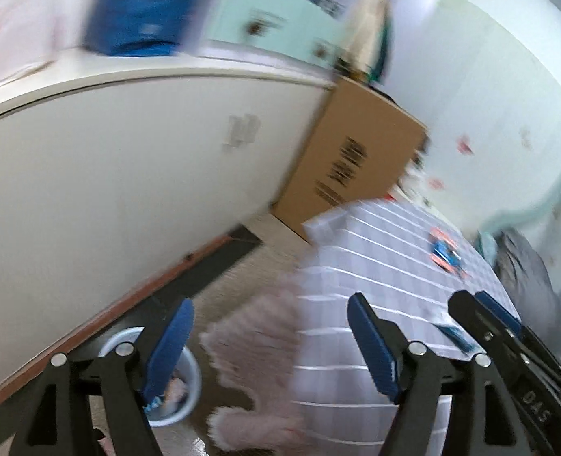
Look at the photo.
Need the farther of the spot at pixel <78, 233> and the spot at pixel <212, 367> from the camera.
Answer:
The spot at pixel <212, 367>
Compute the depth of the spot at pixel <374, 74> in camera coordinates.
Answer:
Approximately 105.1 cm
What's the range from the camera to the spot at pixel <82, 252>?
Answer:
Approximately 45.6 cm
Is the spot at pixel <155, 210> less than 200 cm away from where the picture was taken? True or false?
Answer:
True
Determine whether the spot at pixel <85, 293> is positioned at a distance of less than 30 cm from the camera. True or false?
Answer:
False
